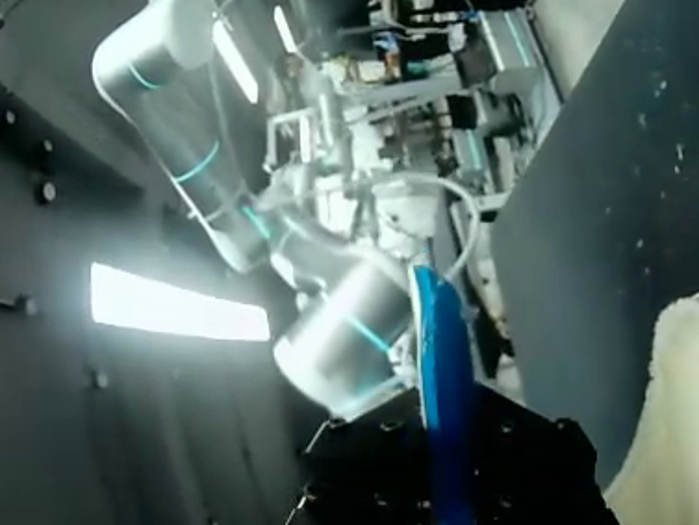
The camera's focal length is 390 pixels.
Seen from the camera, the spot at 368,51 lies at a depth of 2.22 m.
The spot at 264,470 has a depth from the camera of 4.35 m.
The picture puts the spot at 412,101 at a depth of 2.06 m.
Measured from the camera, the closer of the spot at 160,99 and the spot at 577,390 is the spot at 577,390.
